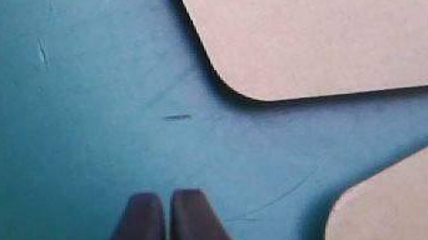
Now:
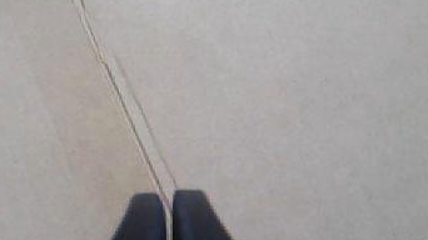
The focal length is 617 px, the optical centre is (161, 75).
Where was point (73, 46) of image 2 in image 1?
out of view
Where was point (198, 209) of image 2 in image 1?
on the gripper
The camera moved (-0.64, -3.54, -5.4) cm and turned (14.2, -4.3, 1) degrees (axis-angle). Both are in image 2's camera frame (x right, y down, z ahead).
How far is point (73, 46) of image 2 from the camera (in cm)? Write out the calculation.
Same point in image 1: out of view, so can't triangulate
Depth ≈ 31.6 cm
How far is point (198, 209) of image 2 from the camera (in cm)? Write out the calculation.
Same point in image 1: it moves with the camera, so can't triangulate
Depth ≈ 10.7 cm
